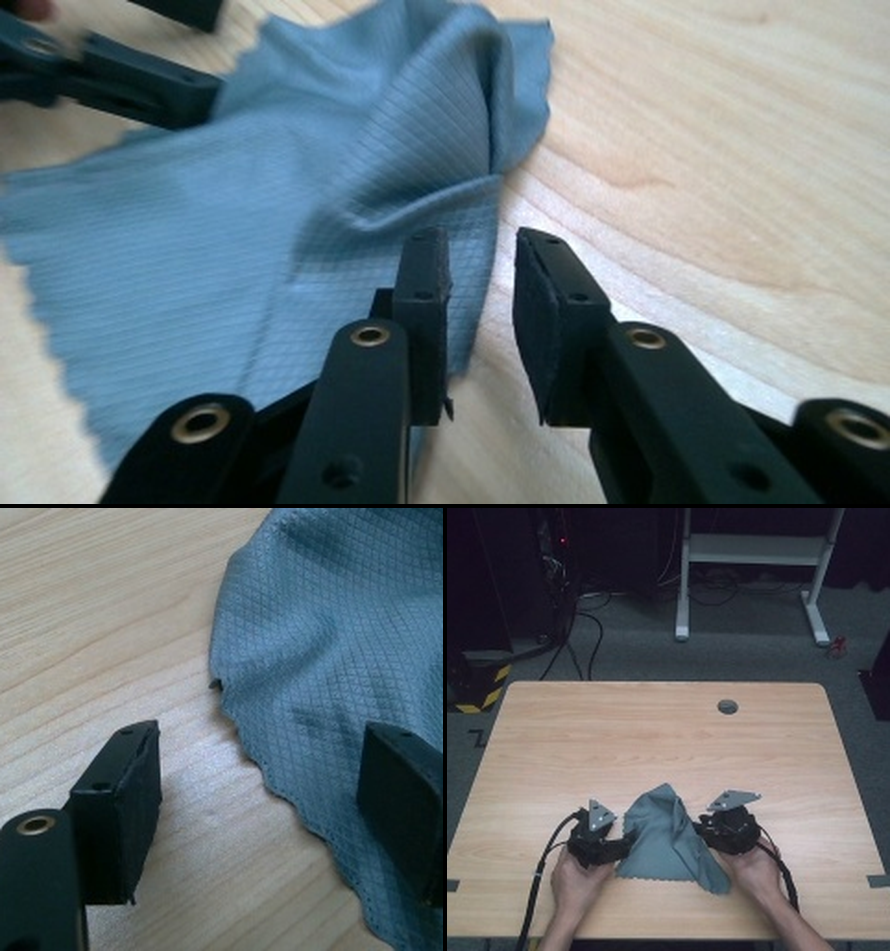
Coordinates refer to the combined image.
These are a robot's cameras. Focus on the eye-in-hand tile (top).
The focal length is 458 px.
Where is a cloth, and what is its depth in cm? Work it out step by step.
Pixel: (315, 179)
Edges: (27, 287), (524, 154)
Size in pixels = √((524 - 27)² + (287 - 154)²) = 514 px
Actual size ≈ 16.6 cm
Depth = focal length · actual size / size in pixels = 458 · 16.6 / 514 = 14.8 cm
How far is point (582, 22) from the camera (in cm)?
18.7
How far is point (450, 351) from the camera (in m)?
0.123
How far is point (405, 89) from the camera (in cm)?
12.0
